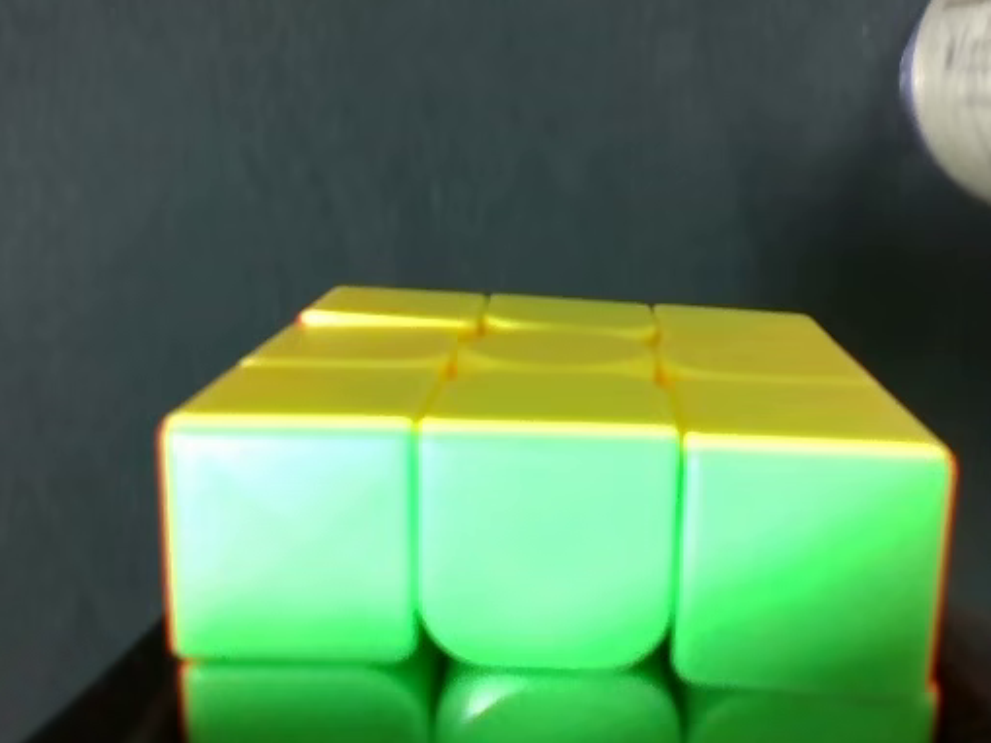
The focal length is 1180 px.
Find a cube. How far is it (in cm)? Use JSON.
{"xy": [287, 461], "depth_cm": 8.4}
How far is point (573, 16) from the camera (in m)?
0.281
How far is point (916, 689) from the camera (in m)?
0.086
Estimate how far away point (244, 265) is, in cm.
29.8
